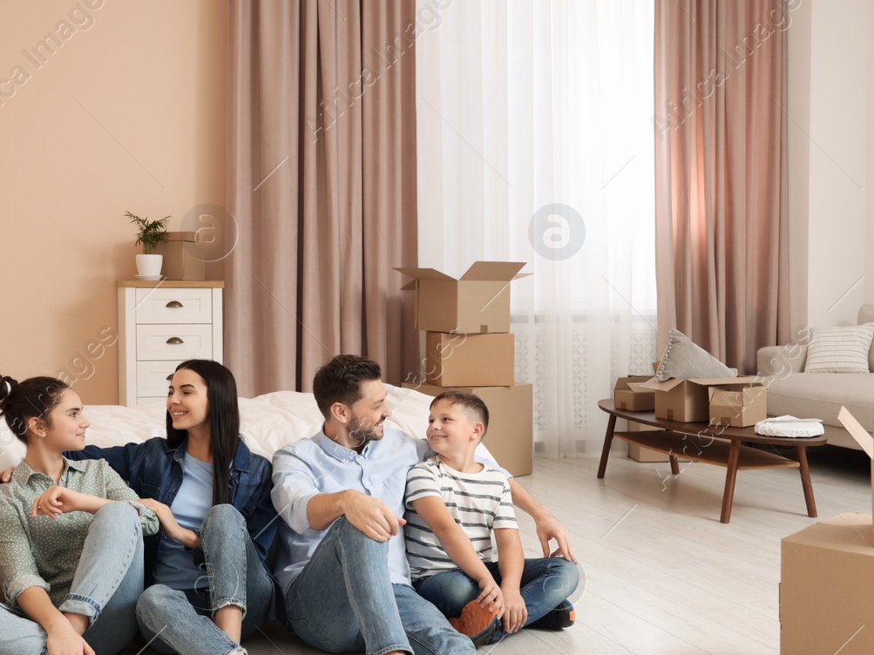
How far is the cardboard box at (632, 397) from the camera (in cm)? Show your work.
Edges: (613, 394), (654, 394)
Actual size ~ 17.6 cm
Size in the image = 654 - 613 = 41 px
Focal length ~ 1000 px
Depth = focal length * actual size / size in the image = 1000 * 17.6 / 41 = 429.3 cm
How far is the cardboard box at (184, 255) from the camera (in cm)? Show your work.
Edges: (163, 261), (222, 261)
Actual size ~ 26.8 cm
Size in the image = 222 - 163 = 59 px
Depth = focal length * actual size / size in the image = 1000 * 26.8 / 59 = 454.2 cm
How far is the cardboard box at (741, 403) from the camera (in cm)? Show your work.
Edges: (709, 405), (766, 405)
Actual size ~ 21.1 cm
Size in the image = 766 - 709 = 57 px
Depth = focal length * actual size / size in the image = 1000 * 21.1 / 57 = 370.2 cm
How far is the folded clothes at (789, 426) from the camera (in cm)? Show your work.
Edges: (754, 427), (823, 427)
Actual size ~ 24.7 cm
Size in the image = 823 - 754 = 69 px
Depth = focal length * actual size / size in the image = 1000 * 24.7 / 69 = 358.0 cm
